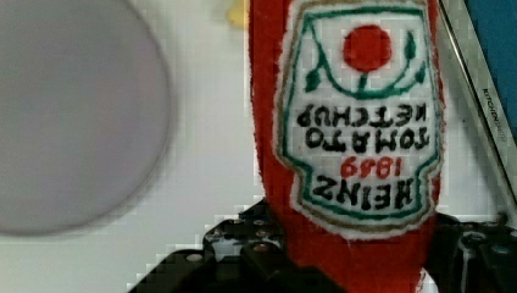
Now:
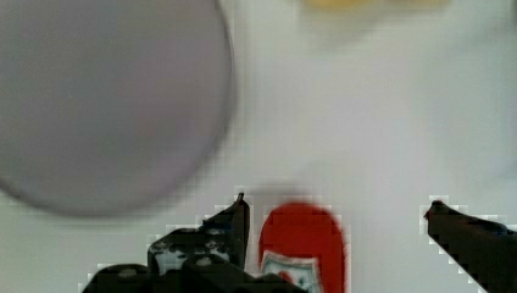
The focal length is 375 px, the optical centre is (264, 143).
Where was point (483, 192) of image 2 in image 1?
out of view
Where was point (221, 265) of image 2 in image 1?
on the gripper
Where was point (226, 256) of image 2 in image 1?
on the gripper
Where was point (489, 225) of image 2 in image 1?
on the gripper
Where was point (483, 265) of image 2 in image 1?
on the gripper
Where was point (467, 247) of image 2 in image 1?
on the gripper
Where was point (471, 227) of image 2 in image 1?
on the gripper
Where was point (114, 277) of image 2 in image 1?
on the gripper
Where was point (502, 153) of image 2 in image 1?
out of view
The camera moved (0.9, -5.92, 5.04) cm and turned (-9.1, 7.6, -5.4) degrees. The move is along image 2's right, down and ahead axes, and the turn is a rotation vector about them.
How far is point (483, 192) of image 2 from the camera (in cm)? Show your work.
Match in image 1: out of view, so can't triangulate
Estimated depth ≈ 30.9 cm
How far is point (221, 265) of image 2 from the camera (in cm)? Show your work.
Match in image 1: it moves with the camera, so can't triangulate
Estimated depth ≈ 9.9 cm
